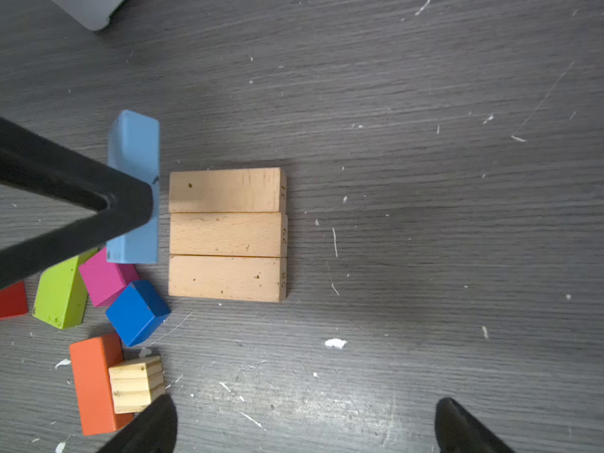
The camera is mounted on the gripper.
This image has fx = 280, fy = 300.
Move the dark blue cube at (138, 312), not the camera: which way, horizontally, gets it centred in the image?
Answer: right
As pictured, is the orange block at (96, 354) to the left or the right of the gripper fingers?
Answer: left
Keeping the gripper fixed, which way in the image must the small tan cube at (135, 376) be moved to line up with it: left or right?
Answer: right
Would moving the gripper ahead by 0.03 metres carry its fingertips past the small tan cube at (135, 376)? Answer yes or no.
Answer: no
